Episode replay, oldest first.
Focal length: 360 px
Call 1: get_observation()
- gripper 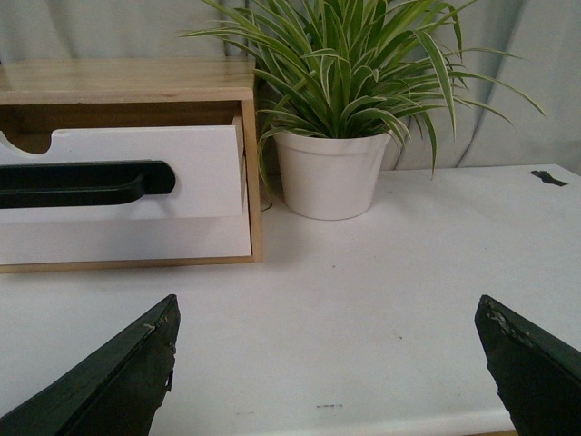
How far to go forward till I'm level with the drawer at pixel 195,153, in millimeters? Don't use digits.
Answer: Two hundred millimetres
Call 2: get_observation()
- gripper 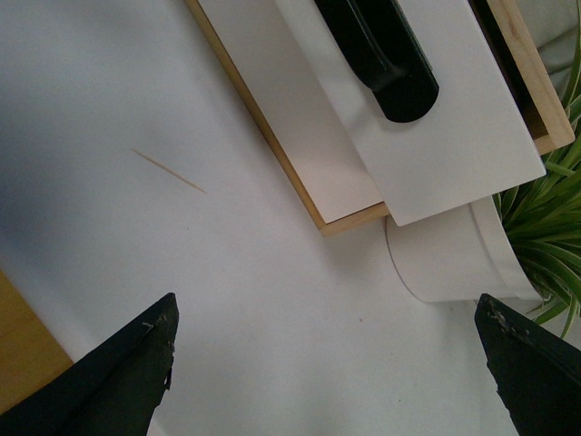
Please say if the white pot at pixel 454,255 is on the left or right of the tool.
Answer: Right
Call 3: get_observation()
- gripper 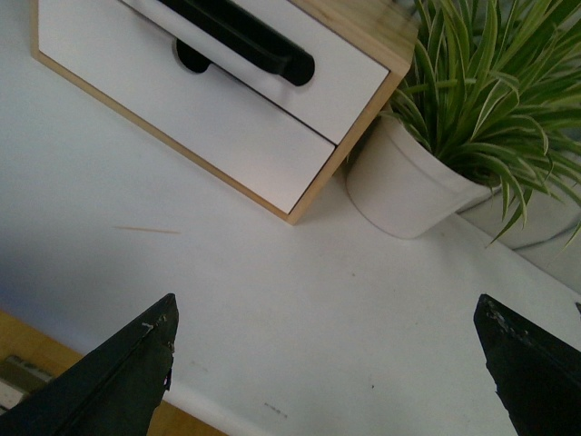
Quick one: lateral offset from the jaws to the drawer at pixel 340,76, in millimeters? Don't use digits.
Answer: Right: thirty-three millimetres
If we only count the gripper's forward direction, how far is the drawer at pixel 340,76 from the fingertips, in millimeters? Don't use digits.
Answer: Two hundred forty-seven millimetres
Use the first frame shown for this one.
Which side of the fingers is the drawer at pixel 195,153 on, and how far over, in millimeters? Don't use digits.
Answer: Left: eighty-four millimetres
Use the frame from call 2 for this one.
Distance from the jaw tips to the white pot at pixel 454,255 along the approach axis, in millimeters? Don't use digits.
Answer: Two hundred forty-two millimetres
